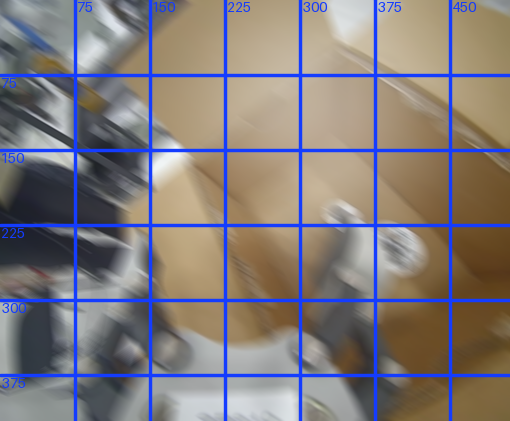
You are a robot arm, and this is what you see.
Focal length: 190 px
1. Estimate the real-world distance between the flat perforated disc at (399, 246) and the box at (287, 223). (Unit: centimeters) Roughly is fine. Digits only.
16
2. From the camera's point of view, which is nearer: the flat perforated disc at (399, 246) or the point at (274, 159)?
flat perforated disc at (399, 246)
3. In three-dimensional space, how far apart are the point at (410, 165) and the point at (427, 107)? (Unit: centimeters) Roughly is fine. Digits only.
8
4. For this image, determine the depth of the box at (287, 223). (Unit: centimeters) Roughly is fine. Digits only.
33
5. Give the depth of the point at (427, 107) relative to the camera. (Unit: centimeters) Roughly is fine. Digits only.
16
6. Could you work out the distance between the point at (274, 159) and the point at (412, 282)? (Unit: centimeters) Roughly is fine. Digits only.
26
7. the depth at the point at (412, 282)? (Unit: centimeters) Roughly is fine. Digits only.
24
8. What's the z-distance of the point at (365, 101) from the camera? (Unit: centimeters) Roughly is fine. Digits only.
22
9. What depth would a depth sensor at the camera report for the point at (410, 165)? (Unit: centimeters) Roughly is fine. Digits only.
22
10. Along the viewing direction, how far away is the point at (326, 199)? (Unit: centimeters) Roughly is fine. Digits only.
32
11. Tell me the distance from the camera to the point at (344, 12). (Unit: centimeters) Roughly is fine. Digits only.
131
